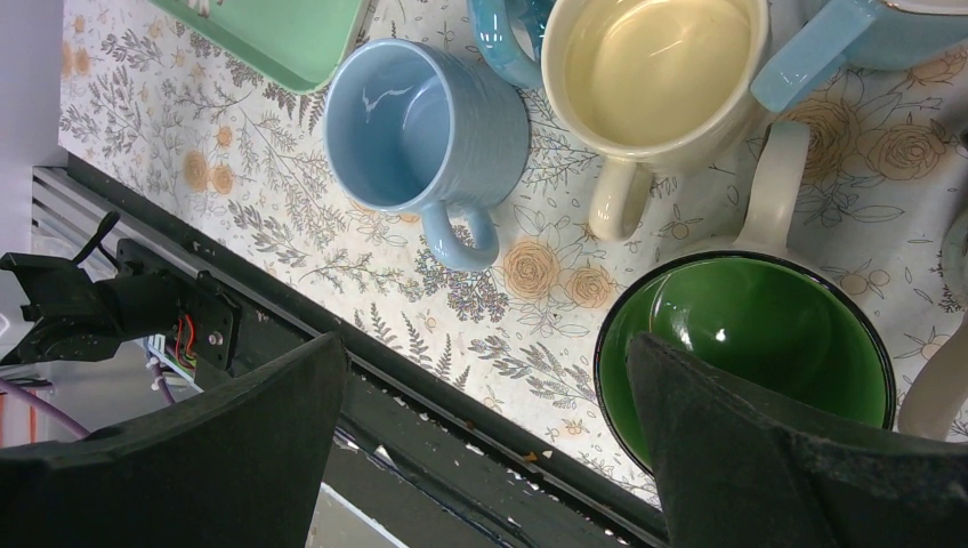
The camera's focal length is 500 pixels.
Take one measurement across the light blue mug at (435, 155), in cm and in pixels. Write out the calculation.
Actual size ≈ 12.1 cm
Endpoints: (324, 122), (518, 181)
Size in pixels = sqrt((518 - 324)^2 + (181 - 122)^2) = 203 px
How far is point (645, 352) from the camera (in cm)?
13.2
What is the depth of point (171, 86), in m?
0.475
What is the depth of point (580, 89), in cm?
26.9
